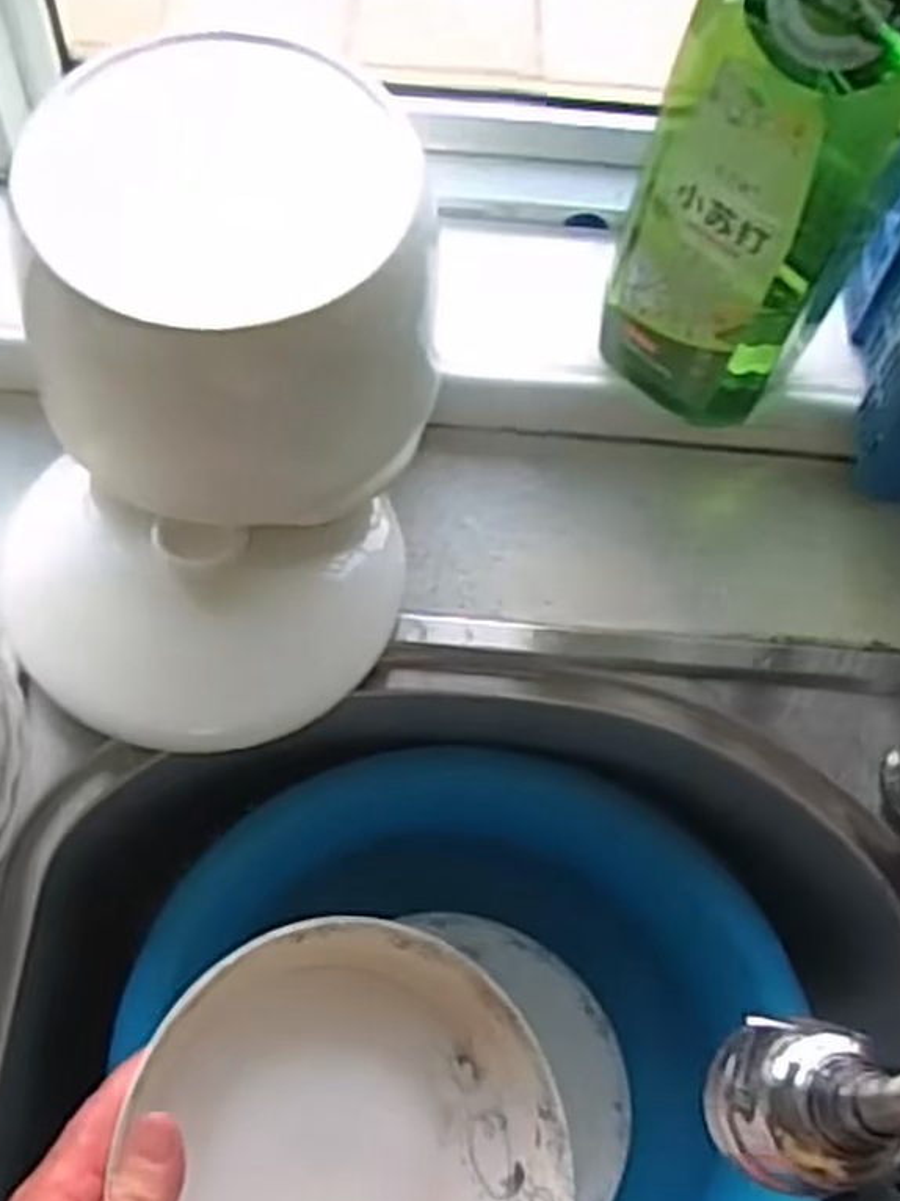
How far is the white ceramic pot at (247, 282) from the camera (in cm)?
51.4
